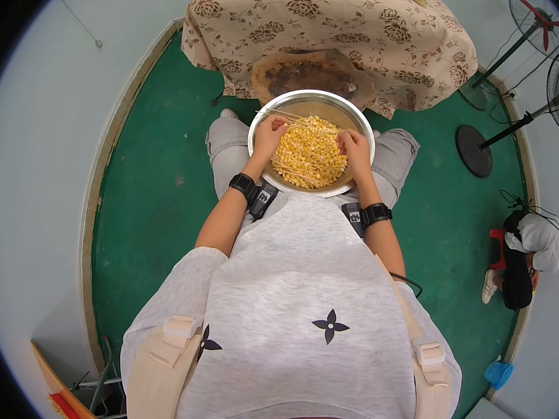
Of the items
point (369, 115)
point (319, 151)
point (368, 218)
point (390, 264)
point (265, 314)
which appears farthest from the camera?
point (369, 115)

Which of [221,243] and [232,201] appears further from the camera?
[232,201]

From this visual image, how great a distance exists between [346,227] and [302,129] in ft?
1.08

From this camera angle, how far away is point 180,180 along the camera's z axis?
1.09m

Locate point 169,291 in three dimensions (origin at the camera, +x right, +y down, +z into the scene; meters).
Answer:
(-0.139, 0.099, 0.228)

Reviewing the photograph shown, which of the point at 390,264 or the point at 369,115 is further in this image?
the point at 369,115

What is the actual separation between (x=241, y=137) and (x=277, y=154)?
0.11 m

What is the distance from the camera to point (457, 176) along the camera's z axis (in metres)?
1.01

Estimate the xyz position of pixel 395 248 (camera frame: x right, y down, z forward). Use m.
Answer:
(0.214, 0.072, 0.354)

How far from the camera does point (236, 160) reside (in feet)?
1.70

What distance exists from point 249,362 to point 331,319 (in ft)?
0.30

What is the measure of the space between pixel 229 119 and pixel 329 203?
1.527ft

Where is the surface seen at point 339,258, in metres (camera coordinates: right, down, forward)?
(0.094, 0.078, 0.325)

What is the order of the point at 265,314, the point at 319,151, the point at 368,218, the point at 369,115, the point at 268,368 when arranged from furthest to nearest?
the point at 369,115, the point at 319,151, the point at 368,218, the point at 265,314, the point at 268,368

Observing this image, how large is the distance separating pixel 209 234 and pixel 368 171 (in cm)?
32.7

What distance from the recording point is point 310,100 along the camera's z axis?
524 millimetres

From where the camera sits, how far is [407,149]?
51.3 cm

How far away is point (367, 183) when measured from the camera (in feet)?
1.31

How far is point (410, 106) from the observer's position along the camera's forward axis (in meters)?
0.82

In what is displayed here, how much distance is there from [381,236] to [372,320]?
215 millimetres

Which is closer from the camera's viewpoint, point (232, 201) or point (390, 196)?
point (232, 201)

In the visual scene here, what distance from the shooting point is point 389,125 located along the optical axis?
110.8 centimetres

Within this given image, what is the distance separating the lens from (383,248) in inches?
13.88
